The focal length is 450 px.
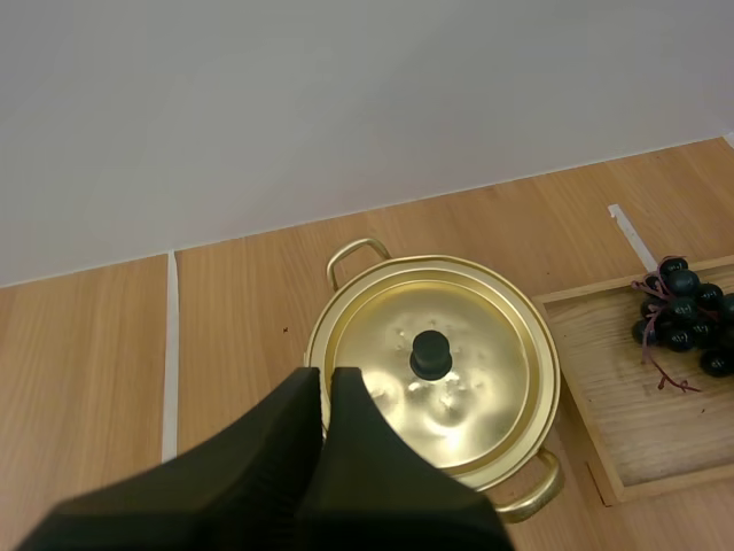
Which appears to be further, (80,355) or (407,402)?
(80,355)

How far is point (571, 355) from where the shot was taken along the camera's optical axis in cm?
36.7

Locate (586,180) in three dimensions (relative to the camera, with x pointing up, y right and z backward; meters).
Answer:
(0.094, 0.227, -0.472)

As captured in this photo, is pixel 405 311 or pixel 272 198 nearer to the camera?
pixel 405 311

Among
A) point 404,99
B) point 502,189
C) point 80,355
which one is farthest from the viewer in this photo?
point 502,189

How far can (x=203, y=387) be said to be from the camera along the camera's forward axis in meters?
0.385

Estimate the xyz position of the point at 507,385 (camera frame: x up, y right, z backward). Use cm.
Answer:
(-7.6, 8.9, -29.4)

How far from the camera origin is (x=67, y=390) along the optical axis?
0.394 meters

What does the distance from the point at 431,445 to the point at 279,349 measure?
6.85 inches

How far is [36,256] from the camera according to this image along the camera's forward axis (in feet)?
1.420

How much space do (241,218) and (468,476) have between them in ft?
1.032

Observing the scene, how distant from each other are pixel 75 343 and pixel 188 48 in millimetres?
295

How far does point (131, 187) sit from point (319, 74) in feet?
0.633

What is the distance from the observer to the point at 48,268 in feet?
1.479

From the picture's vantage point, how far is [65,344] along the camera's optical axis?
41.8 cm

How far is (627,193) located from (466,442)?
0.331m

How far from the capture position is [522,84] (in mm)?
377

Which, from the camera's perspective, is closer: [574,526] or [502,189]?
[574,526]

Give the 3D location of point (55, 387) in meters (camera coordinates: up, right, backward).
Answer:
(-0.106, -0.283, -0.396)

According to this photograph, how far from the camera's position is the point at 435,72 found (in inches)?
13.78

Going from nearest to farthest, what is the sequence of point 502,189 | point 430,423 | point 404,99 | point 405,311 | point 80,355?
point 430,423
point 405,311
point 404,99
point 80,355
point 502,189

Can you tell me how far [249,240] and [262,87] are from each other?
177 mm

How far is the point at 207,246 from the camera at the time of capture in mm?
466
